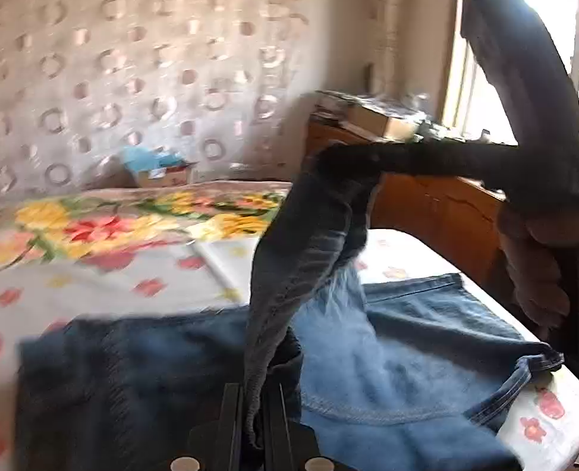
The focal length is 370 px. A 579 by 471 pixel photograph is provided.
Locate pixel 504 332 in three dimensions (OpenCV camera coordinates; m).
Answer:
(0.280, 0.109, 0.406)

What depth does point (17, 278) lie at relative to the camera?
363 mm

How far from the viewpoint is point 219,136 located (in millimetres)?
2135

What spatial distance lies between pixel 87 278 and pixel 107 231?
2.622 feet

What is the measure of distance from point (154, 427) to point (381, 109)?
2044 mm

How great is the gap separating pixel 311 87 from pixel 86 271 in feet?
7.179

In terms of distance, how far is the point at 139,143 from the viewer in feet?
6.395

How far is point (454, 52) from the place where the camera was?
177.0 centimetres

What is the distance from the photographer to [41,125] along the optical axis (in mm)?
1596

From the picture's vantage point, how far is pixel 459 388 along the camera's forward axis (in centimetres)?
30.2

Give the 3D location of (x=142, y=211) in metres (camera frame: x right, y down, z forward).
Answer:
(-0.516, -0.100, 1.245)

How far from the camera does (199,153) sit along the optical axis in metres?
2.121

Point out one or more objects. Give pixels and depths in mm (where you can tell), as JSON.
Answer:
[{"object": "bed", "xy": [156, 263], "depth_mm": 434}, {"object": "pants", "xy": [393, 377]}]

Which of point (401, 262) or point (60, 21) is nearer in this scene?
point (401, 262)

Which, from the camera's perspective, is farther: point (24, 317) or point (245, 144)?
point (245, 144)

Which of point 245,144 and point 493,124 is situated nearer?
point 493,124

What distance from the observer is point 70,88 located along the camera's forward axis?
1606 mm

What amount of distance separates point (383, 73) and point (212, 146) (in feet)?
3.737
